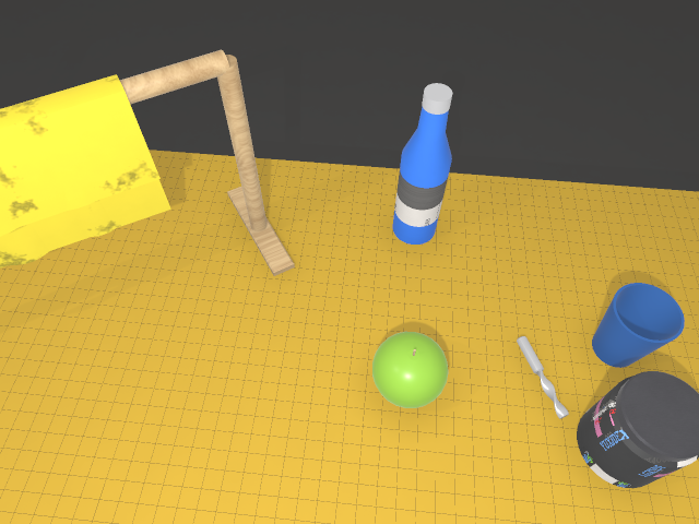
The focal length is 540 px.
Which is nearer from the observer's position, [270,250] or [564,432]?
[564,432]

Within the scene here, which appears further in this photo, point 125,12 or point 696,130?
point 125,12

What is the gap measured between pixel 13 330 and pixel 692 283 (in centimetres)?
86.8

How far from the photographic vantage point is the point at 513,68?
2018 mm

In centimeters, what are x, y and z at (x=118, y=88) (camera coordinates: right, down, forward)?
(-20.8, -15.6, 48.4)

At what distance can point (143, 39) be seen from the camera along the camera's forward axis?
2.091 metres

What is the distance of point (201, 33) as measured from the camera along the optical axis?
211.9 cm

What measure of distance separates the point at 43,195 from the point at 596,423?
0.589m

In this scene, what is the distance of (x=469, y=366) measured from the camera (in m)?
0.640

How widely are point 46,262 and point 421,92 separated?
1512 millimetres

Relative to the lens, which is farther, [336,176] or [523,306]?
[336,176]

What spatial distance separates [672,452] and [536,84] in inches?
68.66

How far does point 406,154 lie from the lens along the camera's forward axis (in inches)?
24.83

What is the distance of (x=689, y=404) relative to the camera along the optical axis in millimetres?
501

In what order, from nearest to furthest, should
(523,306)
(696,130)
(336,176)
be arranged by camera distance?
(523,306) → (336,176) → (696,130)

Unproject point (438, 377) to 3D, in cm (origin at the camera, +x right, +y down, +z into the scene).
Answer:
(9.3, 12.1, 56.4)

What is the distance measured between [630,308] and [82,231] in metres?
0.643

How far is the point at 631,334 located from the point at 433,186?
270 millimetres

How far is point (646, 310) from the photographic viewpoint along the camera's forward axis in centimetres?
62.3

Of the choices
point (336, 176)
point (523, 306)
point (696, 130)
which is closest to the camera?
point (523, 306)

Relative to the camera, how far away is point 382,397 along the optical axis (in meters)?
0.617

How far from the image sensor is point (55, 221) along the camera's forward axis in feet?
1.934

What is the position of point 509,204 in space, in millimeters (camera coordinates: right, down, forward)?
(233, -83, 783)
